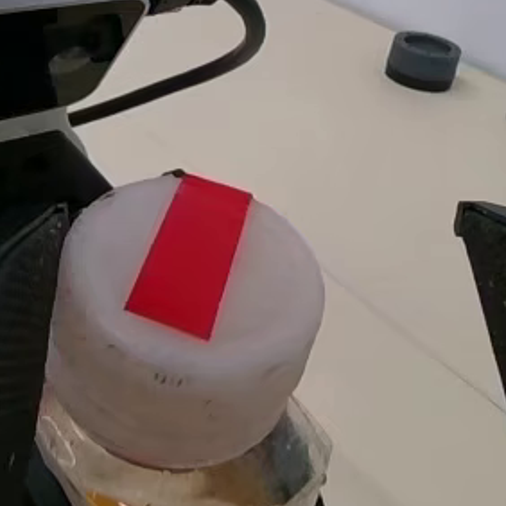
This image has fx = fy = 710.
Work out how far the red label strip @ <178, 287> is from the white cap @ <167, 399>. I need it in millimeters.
16 mm
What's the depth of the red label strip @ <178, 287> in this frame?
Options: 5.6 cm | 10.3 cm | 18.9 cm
10.3 cm
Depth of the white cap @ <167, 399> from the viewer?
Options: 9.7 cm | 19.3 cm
9.7 cm
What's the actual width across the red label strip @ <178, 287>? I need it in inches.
0.5 in
